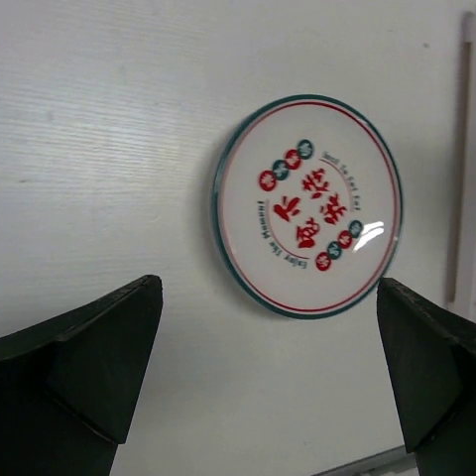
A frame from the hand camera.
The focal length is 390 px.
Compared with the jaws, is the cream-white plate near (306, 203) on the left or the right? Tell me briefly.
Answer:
Going by the photo, right.
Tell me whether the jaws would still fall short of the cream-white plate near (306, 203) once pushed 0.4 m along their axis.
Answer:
no
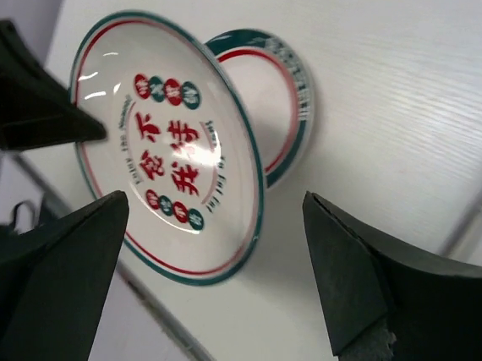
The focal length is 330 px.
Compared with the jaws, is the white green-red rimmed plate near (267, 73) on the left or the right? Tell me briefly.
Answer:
Going by the photo, right.
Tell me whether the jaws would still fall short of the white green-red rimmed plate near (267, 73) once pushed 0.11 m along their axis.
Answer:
yes
